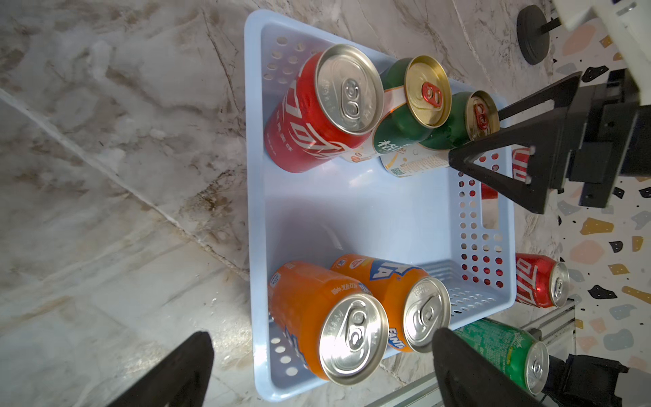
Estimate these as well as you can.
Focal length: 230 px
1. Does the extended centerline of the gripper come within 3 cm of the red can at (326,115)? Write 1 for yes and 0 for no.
0
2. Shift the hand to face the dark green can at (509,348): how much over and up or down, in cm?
21.9 cm right; 16.3 cm down.
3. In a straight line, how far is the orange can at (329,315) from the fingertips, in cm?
4.6 cm.
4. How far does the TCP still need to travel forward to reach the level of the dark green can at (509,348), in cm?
10.7 cm.
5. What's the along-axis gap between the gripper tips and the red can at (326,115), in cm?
8.8 cm.
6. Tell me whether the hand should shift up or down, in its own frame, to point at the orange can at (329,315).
Down.
